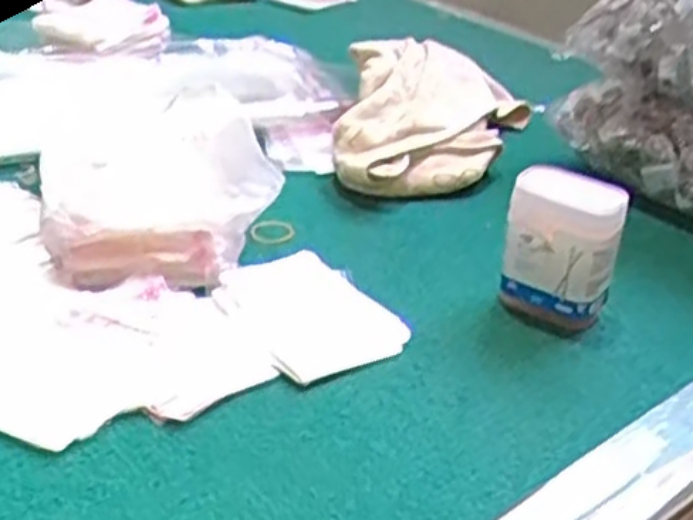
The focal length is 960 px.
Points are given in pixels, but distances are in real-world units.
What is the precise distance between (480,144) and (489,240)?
0.396 feet

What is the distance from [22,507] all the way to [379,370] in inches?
8.06

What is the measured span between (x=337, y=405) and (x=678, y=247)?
1.058 ft

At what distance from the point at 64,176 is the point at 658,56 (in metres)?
0.434

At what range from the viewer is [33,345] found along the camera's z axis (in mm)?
522

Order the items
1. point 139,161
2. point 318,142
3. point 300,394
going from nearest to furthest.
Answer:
point 300,394 → point 139,161 → point 318,142

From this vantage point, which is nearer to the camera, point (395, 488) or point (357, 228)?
point (395, 488)

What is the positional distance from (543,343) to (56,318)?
0.933 ft

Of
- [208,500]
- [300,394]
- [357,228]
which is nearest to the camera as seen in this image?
[208,500]

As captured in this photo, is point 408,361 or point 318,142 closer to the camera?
point 408,361

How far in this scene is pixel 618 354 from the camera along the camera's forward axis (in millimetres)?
580

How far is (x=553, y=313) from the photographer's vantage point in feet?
1.938

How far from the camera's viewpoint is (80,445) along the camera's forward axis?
465 millimetres

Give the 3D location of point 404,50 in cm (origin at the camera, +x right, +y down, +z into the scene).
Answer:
(5.2, -18.8, 86.6)

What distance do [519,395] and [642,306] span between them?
0.127m

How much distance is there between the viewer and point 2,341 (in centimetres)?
52.8

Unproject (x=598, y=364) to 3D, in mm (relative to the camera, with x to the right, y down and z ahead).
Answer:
(150, 62, 571)

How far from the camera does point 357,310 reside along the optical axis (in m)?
0.577

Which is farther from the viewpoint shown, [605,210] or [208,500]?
[605,210]

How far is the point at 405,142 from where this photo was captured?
741mm

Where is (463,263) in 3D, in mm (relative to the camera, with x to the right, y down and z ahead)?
(79, 2, 652)

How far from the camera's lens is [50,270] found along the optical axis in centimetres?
59.0

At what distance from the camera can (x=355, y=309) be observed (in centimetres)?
57.8
